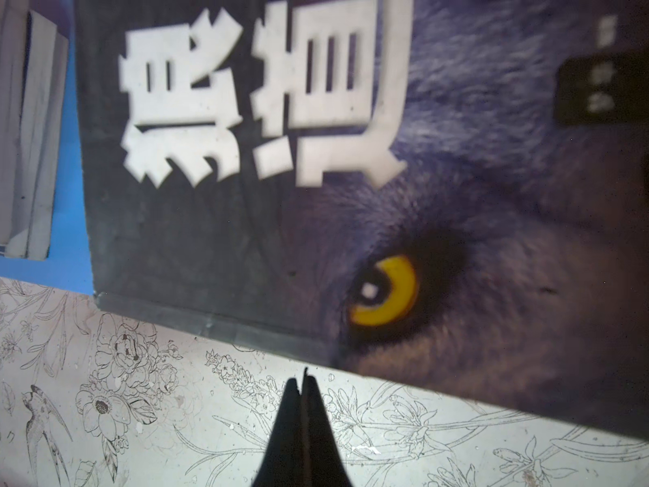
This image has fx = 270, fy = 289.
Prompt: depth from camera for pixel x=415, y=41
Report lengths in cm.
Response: 6.9 centimetres

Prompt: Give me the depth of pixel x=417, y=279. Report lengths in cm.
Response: 7.2 centimetres

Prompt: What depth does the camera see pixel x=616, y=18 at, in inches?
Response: 2.4 inches

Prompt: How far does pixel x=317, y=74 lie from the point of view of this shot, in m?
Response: 0.074 metres

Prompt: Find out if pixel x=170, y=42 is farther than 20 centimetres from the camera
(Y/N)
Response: N

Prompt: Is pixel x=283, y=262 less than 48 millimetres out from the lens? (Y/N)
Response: N

